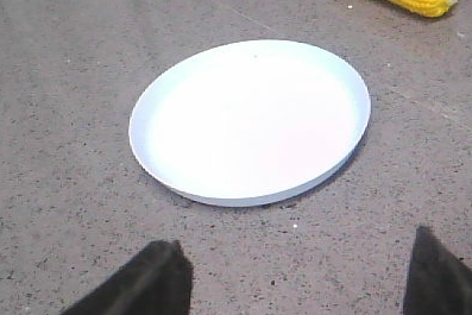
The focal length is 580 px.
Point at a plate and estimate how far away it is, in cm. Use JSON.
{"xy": [247, 123], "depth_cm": 45.9}
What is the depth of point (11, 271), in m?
0.378
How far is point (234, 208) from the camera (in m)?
0.400
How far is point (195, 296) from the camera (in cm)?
35.2
